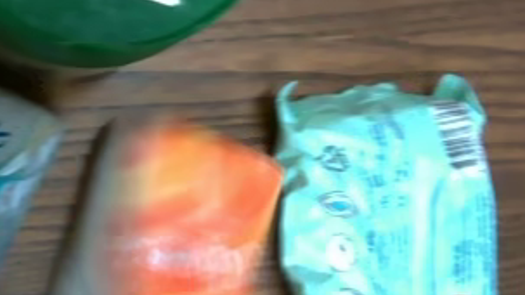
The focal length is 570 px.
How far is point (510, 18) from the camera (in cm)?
21.5
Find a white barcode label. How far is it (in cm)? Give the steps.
Location: (451, 111)
Opposite edges: (448, 101), (470, 167)
Size in the image = sqrt((470 - 448)**2 + (167 - 101)**2) = 70 px
Actual size ~ 2.4 cm
Distance = focal length * actual size / size in the image = 570 * 2.4 / 70 = 19.5 cm
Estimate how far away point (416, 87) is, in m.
0.21
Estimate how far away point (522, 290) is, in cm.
24.1
